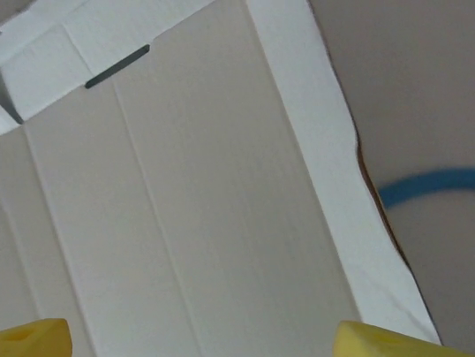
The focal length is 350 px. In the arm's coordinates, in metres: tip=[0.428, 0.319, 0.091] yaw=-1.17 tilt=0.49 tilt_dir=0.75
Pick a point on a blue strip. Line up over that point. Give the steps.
Blue strip: pixel (456, 178)
Spot straight below the gripper: (229, 282)
Offset right in the picture ~ 0.094 m
Offset up in the picture ~ 0.048 m
Picture right, in the arm's axes = (cos(yaw), sin(yaw)) = (cos(-1.17), sin(-1.17)) = (0.390, -0.921)
Picture up, in the arm's axes = (-sin(yaw), cos(yaw)) = (0.921, 0.390)
Move = offset right * picture right + offset up * picture up = 0.094 * (0.390, -0.921) + 0.048 * (0.921, 0.390) = (0.081, -0.068) m
Goal = tip + move = (0.428, 0.319) + (0.081, -0.068) = (0.509, 0.251) m
Distance to move = sqrt(0.081**2 + (-0.068)**2) = 0.106 m
Lined up before the move (within 0.02 m)? 0.106 >= 0.02, so no
